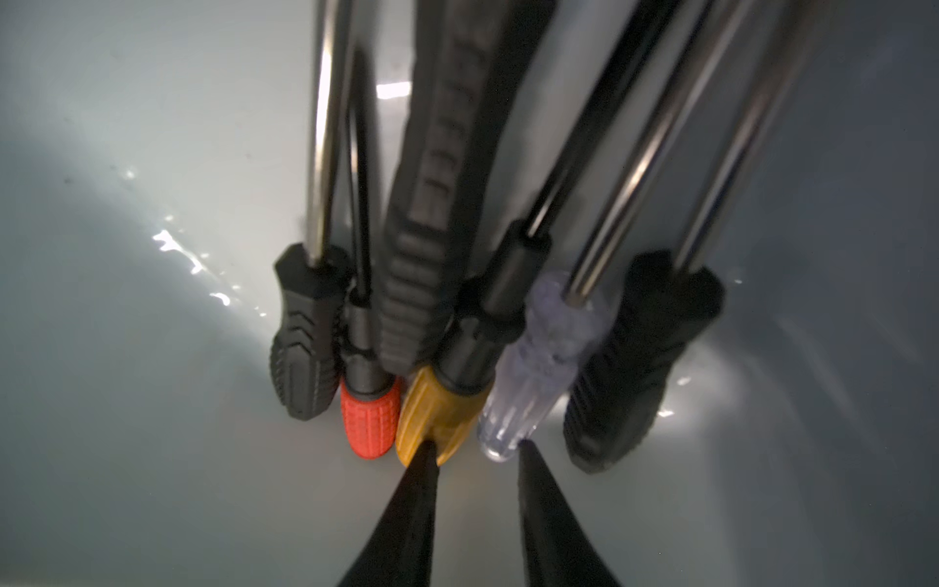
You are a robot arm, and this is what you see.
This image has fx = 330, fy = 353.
To center on the black screwdriver at (x=305, y=349), the arm must translate left.
The forward offset of the red screwdriver at (x=368, y=422) from the gripper's fingertips along the tool axis is 0.7 inches.
For the arm to point straight at the black screwdriver at (x=305, y=349), its up/down shift in the gripper's own frame is 1.3 inches up.
Judging by the wrist camera, the tool tip reaches alignment with the yellow screwdriver at (x=437, y=422) by moving up.
